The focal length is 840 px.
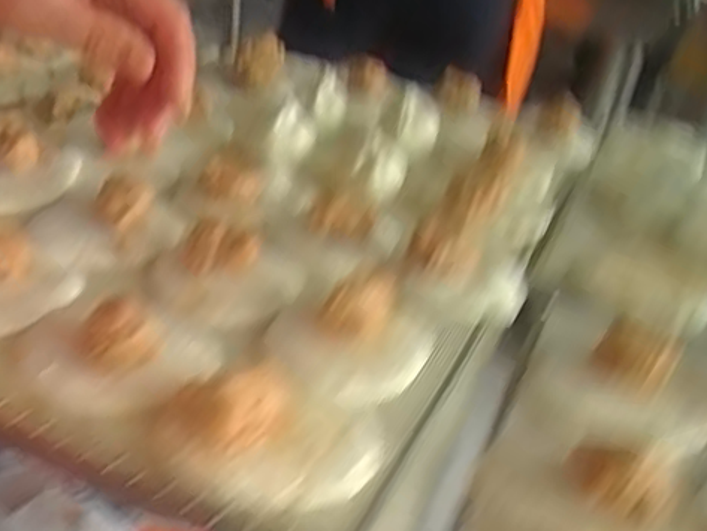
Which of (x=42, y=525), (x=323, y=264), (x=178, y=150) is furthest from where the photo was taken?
(x=42, y=525)

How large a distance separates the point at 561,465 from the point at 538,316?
0.160 m

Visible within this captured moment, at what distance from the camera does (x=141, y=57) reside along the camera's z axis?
1.249ft

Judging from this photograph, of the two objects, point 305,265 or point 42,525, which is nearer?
point 305,265

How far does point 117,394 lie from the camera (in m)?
0.405

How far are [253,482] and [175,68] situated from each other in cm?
18.8

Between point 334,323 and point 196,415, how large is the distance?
0.106 m

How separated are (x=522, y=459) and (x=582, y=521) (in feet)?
0.168

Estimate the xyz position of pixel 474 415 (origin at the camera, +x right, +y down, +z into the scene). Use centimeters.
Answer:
(6.9, 8.6, 47.9)

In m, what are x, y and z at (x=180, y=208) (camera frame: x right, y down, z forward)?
(-0.120, -0.039, 0.577)

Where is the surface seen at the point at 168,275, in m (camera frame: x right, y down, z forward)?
(-0.112, 0.007, 0.505)

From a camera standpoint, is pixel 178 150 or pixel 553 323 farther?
pixel 178 150

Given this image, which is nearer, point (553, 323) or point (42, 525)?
point (553, 323)

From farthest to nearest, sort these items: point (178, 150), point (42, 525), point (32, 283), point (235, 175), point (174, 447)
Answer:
point (42, 525) → point (178, 150) → point (235, 175) → point (32, 283) → point (174, 447)

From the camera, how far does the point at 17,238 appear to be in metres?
0.498

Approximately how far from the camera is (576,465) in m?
0.398

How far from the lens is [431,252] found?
541 millimetres

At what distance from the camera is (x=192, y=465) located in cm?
36.9

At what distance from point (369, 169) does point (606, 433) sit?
0.301 meters

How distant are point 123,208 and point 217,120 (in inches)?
8.59

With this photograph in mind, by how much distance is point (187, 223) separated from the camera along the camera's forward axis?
0.568 meters

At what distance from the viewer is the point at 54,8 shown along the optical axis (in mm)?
366

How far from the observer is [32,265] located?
1.571ft
